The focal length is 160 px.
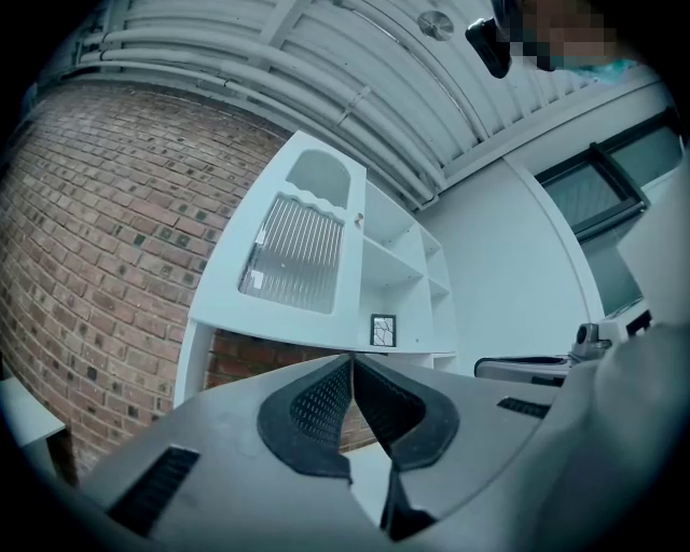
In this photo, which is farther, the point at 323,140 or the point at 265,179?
the point at 323,140

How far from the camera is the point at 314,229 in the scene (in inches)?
13.84

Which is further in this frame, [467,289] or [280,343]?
[467,289]

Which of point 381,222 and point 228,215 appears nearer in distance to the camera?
point 228,215

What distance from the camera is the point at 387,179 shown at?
1212 mm

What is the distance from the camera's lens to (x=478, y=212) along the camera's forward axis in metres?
1.090

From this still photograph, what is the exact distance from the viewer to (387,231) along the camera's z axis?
0.871 m

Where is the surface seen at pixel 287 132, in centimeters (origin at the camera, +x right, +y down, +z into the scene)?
(-41.5, -100.1, 87.9)

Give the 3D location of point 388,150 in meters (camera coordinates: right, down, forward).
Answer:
(0.299, -0.897, 0.979)

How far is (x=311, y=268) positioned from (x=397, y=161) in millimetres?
1186

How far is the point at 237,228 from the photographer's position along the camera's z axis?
0.254 meters

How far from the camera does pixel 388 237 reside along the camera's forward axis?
0.916 m

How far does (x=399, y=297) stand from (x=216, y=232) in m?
0.798

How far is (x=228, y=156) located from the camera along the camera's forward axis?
573 millimetres

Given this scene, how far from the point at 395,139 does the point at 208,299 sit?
1.302 metres

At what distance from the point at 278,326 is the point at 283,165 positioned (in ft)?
1.252

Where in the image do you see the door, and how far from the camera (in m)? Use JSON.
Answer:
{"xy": [302, 253], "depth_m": 0.317}

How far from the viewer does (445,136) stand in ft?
3.513
